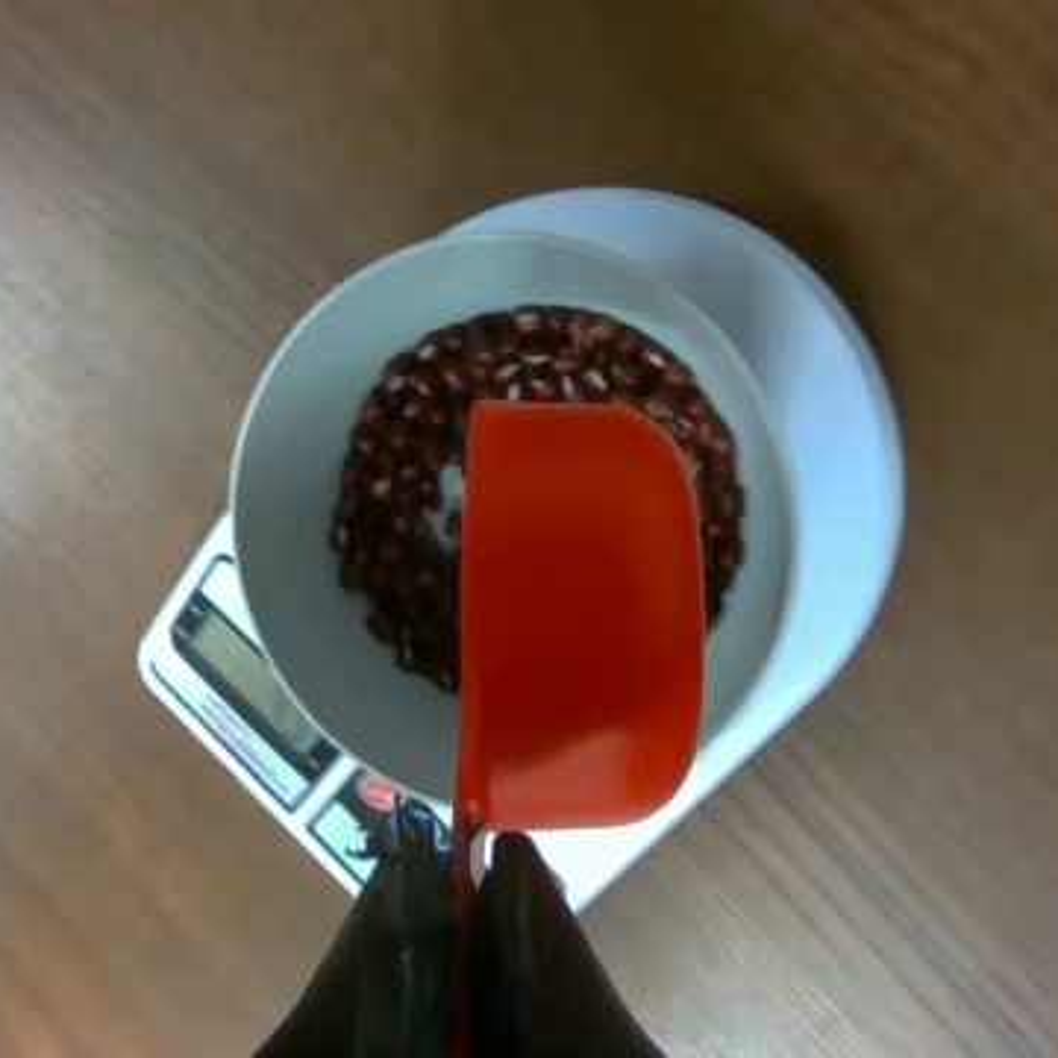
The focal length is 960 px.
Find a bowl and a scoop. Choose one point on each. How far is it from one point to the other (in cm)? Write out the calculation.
Bowl: pixel (456, 277), depth ≈ 20.0 cm
Scoop: pixel (580, 545), depth ≈ 10.7 cm
Difference across the image ≈ 5.6 cm
Depth difference = 20.0 - 10.7 = 9.3 cm
Total distance = √(difference across the image² + depth difference²) = √(5.6² + 9.3²) = 10.9 cm
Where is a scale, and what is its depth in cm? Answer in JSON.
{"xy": [730, 265], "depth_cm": 21.4}
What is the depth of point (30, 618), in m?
0.341
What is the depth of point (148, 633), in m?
0.306
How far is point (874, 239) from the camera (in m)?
0.239
